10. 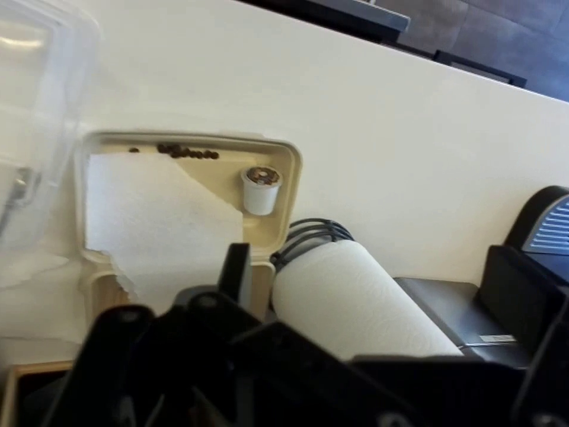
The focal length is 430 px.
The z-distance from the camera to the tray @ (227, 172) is 534 mm.
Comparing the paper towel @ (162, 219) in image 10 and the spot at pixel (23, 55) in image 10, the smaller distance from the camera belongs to the spot at pixel (23, 55) in image 10.
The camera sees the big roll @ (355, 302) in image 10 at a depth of 484 mm.
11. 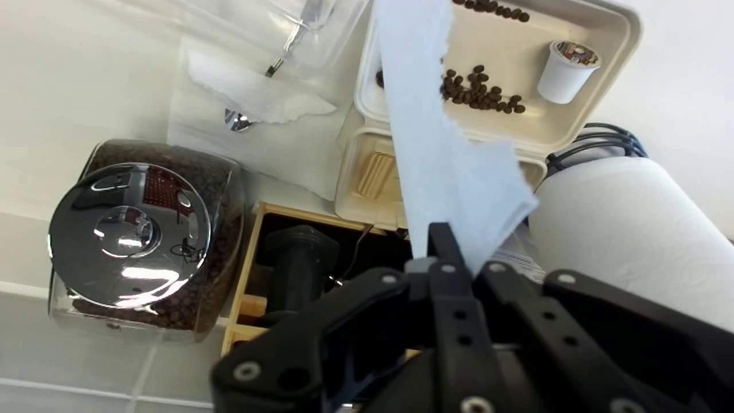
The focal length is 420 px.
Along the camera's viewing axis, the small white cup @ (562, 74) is 404 mm out.
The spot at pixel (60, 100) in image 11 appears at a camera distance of 454 mm.
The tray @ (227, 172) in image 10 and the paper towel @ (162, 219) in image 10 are 96 mm apart.
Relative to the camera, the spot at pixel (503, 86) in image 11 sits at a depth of 457 mm.
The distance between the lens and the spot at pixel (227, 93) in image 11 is 438 mm.
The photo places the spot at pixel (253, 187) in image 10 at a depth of 510 mm.
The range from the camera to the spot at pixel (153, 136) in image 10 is 472 mm.
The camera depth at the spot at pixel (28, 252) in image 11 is 547 mm.
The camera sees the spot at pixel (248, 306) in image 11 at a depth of 435 mm.
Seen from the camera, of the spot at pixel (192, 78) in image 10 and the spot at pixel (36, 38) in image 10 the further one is the spot at pixel (192, 78) in image 10.
